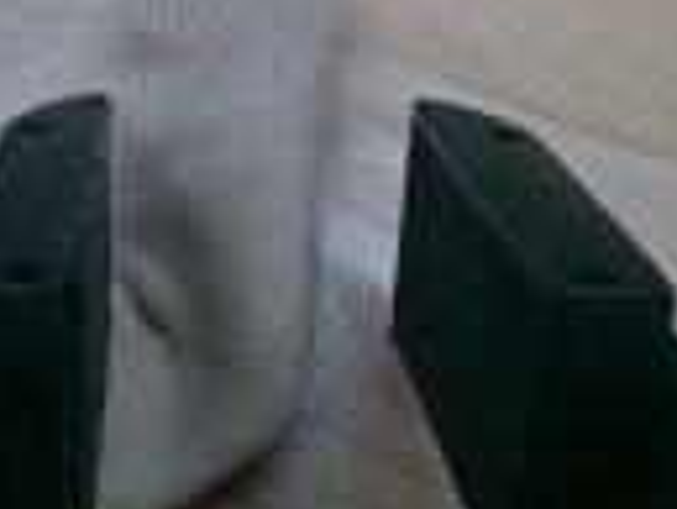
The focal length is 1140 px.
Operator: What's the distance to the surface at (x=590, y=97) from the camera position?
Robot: 130 mm.
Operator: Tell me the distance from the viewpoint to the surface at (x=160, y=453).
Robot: 93 mm.
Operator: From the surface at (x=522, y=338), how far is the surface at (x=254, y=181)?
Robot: 30 mm.
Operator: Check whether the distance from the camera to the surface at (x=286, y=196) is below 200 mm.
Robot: Yes.
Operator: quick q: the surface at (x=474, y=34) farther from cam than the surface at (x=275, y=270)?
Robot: Yes.
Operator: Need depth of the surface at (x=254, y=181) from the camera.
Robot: 97 mm.
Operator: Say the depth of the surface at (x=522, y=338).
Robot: 76 mm.
